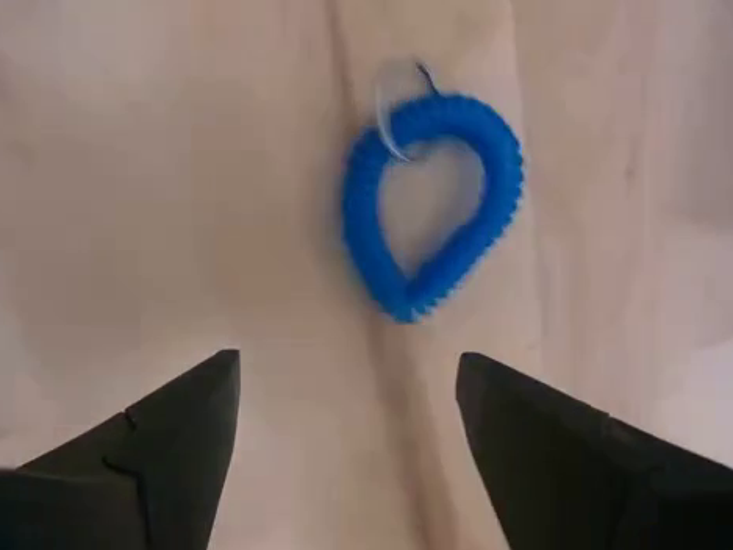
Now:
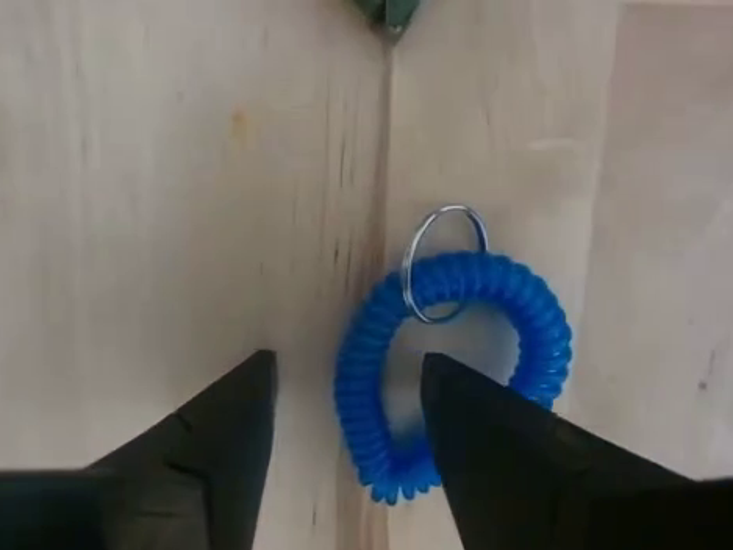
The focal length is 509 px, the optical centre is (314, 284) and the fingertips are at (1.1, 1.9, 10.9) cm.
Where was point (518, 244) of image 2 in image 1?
[462, 80]
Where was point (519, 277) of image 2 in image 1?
[472, 109]
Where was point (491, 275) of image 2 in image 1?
[450, 113]
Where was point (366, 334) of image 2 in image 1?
[359, 182]
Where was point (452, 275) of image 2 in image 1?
[420, 118]
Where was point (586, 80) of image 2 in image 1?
out of view
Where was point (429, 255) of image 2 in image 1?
[393, 104]
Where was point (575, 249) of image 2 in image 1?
[507, 73]
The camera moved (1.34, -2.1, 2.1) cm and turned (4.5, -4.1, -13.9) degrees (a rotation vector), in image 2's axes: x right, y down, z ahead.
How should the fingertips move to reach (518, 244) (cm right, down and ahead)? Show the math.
In image 1: (462, 80)
Lens distortion: small
Without the rotation = (462, 80) rotated by (-4.5, 4.1, 13.9) degrees = (538, 165)
Disparity in y = 165 - 244 = -79 px
Pixels from centre = 165 - 284 = -119 px
Depth = (focal length * move down - pixels from centre * move ahead) / disparity = (509 * (-2.1) - (-119) * 2.1) / (-79) = (-1068.9 - (-249.9)) / (-79) = -819 / (-79) = 10.4 cm
Right of the camera = (x - centre x) * depth / focal length = (518 - 314) * 10.4 / 509 = 4.2 cm
Down from the camera = (y - centre y) * depth / focal length = (244 - 284) * 10.4 / 509 = -0.8 cm
From the fingertips = (right, down, depth) - fingertips = (4.2, -0.8, 10.4) - (1.1, 1.9, 10.9) = (3.1, -2.7, -0.5) cm
Would closing now pinch that exact spot? no
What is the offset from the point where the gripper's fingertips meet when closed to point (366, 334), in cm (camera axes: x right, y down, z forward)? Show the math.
In image 1: (359, 182)
Lens distortion: small
Without the rotation = (359, 182) rotated by (-4.5, 4.1, 13.9) degrees = (413, 240)
Disparity in y = 240 - 334 = -94 px
Pixels from centre = 240 - 284 = -44 px
Depth = (focal length * move down - pixels from centre * move ahead) / disparity = (509 * (-2.1) - (-44) * 2.1) / (-94) = (-1068.9 - (-92.4)) / (-94) = -976.5 / (-94) = 10.4 cm
Right of the camera = (x - centre x) * depth / focal length = (366 - 314) * 10.4 / 509 = 1.1 cm
Down from the camera = (y - centre y) * depth / focal length = (334 - 284) * 10.4 / 509 = 1.0 cm
From the fingertips = (right, down, depth) - fingertips = (1.1, 1.0, 10.4) - (1.1, 1.9, 10.9) = (0.0, -0.9, -0.5) cm
Would closing now pinch that exact spot? yes
